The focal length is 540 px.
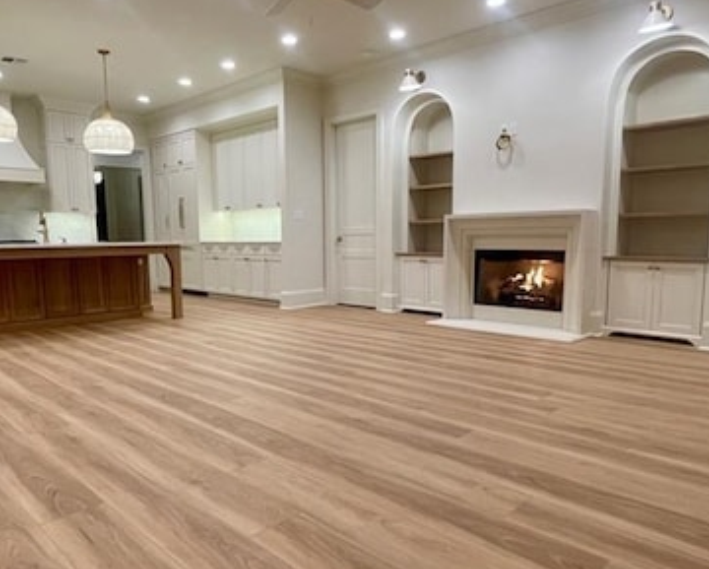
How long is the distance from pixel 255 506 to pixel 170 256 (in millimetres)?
4703

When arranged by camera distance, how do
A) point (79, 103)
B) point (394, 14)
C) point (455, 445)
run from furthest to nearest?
1. point (79, 103)
2. point (394, 14)
3. point (455, 445)

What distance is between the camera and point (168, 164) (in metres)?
9.20

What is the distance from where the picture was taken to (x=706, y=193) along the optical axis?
484 cm

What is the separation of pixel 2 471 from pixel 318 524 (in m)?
1.34

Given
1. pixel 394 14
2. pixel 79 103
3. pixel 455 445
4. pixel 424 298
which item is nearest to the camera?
pixel 455 445

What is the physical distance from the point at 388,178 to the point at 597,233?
2556 mm

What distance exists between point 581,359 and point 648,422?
144cm

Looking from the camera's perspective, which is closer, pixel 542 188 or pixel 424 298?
pixel 542 188

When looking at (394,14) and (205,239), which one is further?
(205,239)

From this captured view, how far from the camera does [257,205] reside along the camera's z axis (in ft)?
26.7

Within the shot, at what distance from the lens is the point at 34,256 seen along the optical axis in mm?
4951

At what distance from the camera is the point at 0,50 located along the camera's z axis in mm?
5944

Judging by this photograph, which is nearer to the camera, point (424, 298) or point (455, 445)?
point (455, 445)

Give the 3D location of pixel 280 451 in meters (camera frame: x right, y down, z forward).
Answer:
(-0.32, 0.73, 2.29)

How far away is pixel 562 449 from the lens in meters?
2.31

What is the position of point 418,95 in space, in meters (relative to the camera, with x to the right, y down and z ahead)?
(0.74, -2.19, 6.41)

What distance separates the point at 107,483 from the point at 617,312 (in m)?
4.57

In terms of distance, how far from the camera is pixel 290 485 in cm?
197

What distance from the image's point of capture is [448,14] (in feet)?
17.3

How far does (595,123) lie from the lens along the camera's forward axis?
5.02 meters

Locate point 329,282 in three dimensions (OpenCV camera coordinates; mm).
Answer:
(-354, -9, 7523)

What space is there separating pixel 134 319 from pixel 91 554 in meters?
4.83
